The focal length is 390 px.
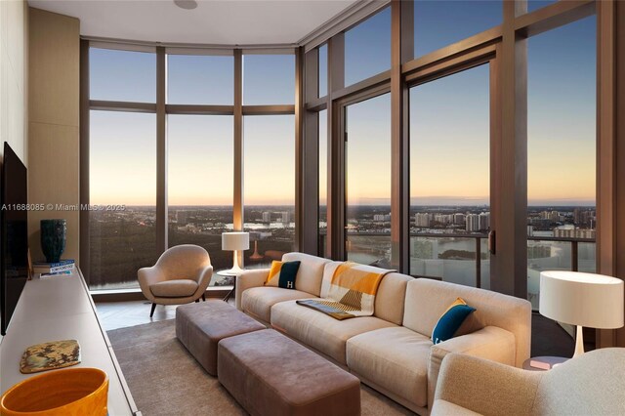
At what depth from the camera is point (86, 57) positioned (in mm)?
5191

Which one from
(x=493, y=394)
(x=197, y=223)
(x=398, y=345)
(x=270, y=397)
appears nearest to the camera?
(x=493, y=394)

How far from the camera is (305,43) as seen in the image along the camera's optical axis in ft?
17.9

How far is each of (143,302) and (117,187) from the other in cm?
162

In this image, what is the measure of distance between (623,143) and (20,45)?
16.1 feet

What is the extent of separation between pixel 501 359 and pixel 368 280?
137 cm

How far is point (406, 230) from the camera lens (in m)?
4.06

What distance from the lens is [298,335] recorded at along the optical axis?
3387mm

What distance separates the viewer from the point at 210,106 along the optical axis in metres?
5.68

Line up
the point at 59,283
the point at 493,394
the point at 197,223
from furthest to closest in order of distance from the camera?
the point at 197,223
the point at 59,283
the point at 493,394

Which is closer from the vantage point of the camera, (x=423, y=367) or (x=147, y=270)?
(x=423, y=367)

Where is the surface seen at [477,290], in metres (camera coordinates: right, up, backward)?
(1.16, -0.58, -2.76)

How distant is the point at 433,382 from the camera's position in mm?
2248

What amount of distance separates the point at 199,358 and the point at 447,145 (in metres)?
2.90

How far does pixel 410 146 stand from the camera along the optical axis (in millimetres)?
4078

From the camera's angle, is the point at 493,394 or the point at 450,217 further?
the point at 450,217

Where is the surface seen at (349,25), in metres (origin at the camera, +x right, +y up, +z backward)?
(0.44, 2.17, -4.68)

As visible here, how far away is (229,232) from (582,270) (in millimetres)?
3946

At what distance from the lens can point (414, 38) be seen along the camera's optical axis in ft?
13.0

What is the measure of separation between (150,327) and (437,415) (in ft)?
11.1

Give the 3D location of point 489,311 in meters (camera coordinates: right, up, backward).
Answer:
(1.16, -0.68, -2.58)

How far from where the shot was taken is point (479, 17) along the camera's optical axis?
3389 mm

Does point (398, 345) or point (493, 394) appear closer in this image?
point (493, 394)
